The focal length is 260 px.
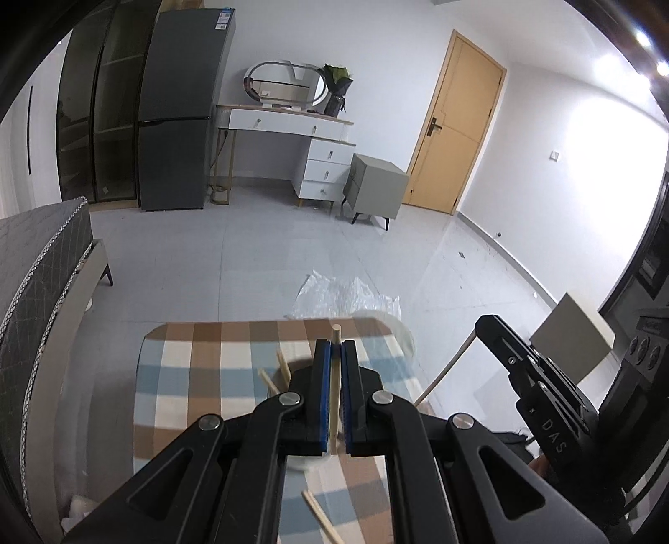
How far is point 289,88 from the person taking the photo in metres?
1.566

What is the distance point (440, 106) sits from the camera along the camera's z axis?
1.997m

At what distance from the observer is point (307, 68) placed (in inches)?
58.01

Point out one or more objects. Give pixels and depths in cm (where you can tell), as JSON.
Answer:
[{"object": "wooden chopstick", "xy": [335, 393]}, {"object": "dark fridge", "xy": [176, 113], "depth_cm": 106.6}, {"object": "bed", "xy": [42, 272]}, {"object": "plaid tablecloth", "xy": [188, 377], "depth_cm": 41.0}, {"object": "clear cup", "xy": [302, 463]}, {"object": "slanting chopstick", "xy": [445, 368]}]

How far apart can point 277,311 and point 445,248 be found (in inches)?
63.15

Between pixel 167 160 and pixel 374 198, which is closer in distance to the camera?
pixel 167 160

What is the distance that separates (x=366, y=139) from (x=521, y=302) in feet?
6.470

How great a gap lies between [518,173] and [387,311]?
2393mm

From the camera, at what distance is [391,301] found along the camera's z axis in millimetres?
1275

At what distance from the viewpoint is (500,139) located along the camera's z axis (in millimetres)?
2201

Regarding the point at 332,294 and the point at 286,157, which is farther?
the point at 286,157

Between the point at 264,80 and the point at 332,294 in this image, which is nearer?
the point at 332,294

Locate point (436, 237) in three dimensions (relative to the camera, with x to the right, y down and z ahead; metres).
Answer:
(0.938, -0.440, 2.209)

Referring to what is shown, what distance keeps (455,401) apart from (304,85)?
2.287 metres

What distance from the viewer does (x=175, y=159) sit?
4.182 ft

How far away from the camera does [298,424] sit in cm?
7.1

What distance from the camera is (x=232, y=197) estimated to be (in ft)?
5.971

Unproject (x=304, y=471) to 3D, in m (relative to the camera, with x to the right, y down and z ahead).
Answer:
(-0.048, 0.304, 0.340)
